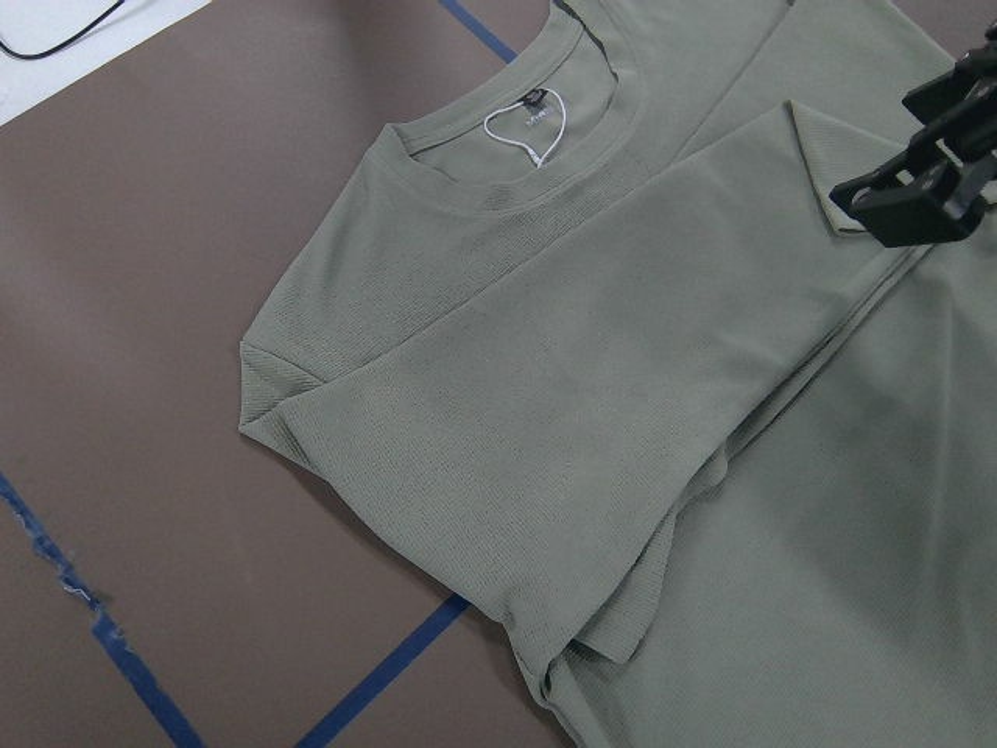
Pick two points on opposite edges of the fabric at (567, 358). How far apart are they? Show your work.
Actual size: about 33.0 cm
Edges: (246, 332), (820, 380)
Apparent size = sqrt((820 - 246)^2 + (380 - 332)^2) = 576 px
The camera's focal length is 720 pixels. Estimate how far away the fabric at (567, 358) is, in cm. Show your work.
Distance from the camera = focal length * actual size / apparent size = 720 * 33.0 / 576 = 41.2 cm
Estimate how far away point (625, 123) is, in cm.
47.7
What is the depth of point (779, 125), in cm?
48.2
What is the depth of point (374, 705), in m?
0.348
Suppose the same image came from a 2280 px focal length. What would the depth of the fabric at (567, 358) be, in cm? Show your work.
Distance from the camera = focal length * actual size / apparent size = 2280 * 33.0 / 576 = 130.6 cm
